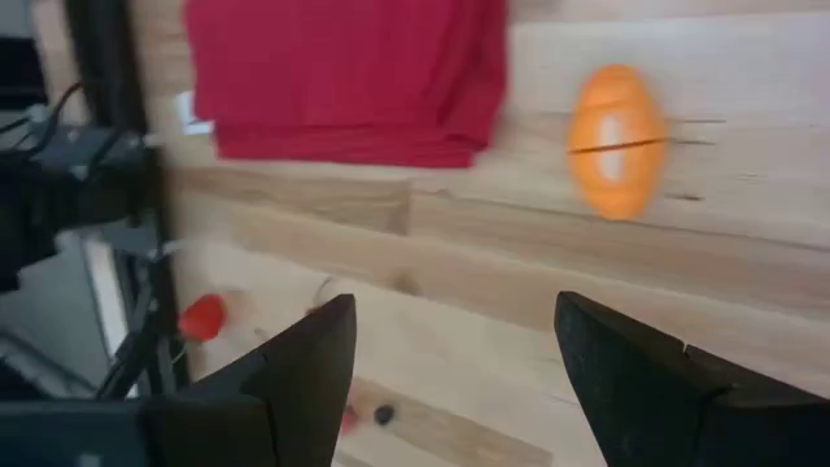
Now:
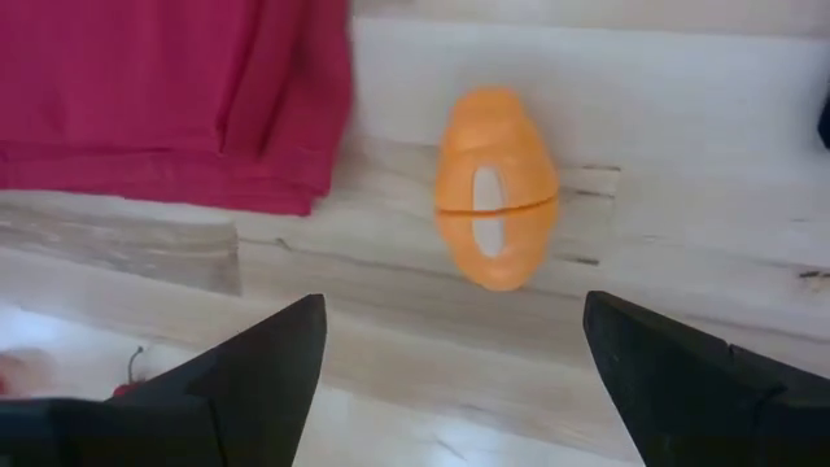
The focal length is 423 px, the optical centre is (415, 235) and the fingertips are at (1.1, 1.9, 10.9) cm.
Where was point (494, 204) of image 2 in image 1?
[615, 141]
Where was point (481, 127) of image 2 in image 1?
[606, 89]
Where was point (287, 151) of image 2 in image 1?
[460, 119]
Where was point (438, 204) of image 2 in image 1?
[570, 148]
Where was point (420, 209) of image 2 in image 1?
[553, 161]
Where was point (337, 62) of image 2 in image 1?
[497, 57]
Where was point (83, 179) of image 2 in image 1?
[310, 149]
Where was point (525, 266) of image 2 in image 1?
[638, 197]
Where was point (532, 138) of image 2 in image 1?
[646, 95]
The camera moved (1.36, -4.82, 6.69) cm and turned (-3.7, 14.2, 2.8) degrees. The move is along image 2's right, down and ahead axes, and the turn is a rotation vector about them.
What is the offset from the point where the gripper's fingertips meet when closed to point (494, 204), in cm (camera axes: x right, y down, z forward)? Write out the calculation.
In image 1: (615, 141)
Lens distortion: small
With the camera's turn undone = (615, 141) rotated by (3.7, -14.2, -2.8) degrees = (495, 114)
Shift in y = 114 − 204 = -90 px
Pixels from centre = 114 − 235 = -121 px
Depth = (focal length × move down − pixels from centre × move ahead) / shift = (423 × (-4.82) − (-121) × 6.69) / (-90) = (-2038.86 − (-809.49)) / (-90) = -1229.37 / (-90) = 13.7 cm
Right of the camera = (x − centre x) × depth / focal length = (494 − 415) × 13.7 / 423 = 2.6 cm
Down from the camera = (y − centre y) × depth / focal length = (204 − 235) × 13.7 / 423 = -1.0 cm
From the fingertips = (right, down, depth) − fingertips = (2.6, -1.0, 13.7) − (1.1, 1.9, 10.9) = (1.5, -2.9, 2.8) cm
Between the fingers? no
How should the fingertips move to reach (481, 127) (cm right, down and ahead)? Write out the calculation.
In image 1: (606, 89)
Lens distortion: small
With the camera's turn undone = (606, 89) rotated by (3.7, -14.2, -2.8) degrees = (486, 63)
Shift in y = 63 − 127 = -64 px
Pixels from centre = 63 − 235 = -172 px
Depth = (focal length × move down − pixels from centre × move ahead) / shift = (423 × (-4.82) − (-172) × 6.69) / (-64) = (-2038.86 − (-1150.68)) / (-64) = -888.18 / (-64) = 13.9 cm
Right of the camera = (x − centre x) × depth / focal length = (481 − 415) × 13.9 / 423 = 2.2 cm
Down from the camera = (y − centre y) × depth / focal length = (127 − 235) × 13.9 / 423 = -3.5 cm
From the fingertips = (right, down, depth) − fingertips = (2.2, -3.5, 13.9) − (1.1, 1.9, 10.9) = (1.1, -5.4, 3.0) cm
Between the fingers? no
